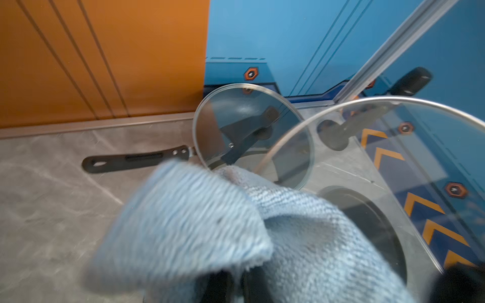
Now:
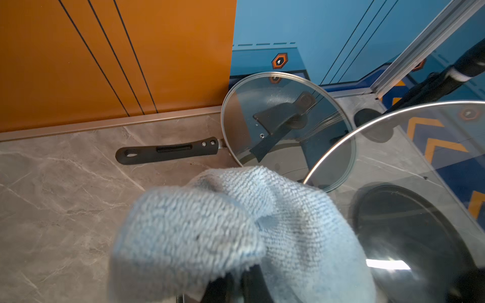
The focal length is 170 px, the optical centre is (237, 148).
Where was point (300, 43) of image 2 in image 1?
[269, 59]
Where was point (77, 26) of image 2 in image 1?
[40, 30]
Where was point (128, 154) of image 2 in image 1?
[95, 163]
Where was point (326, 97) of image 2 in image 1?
[291, 111]
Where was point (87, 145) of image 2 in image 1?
[49, 150]
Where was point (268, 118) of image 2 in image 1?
[235, 131]
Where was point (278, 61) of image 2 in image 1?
[250, 74]
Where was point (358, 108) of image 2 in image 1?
[321, 118]
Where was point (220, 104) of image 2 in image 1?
[193, 111]
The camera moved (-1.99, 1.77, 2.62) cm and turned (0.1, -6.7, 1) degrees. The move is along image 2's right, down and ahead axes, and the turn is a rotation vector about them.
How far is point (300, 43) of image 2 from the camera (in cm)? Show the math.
In image 1: (269, 59)
Lens distortion: small, but non-square pixels can throw off triangulation
Depth by eye ≈ 42.1 cm
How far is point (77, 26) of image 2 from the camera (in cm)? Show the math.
In image 1: (40, 30)
Lens distortion: small, but non-square pixels can throw off triangulation
Depth by eye ≈ 27.9 cm
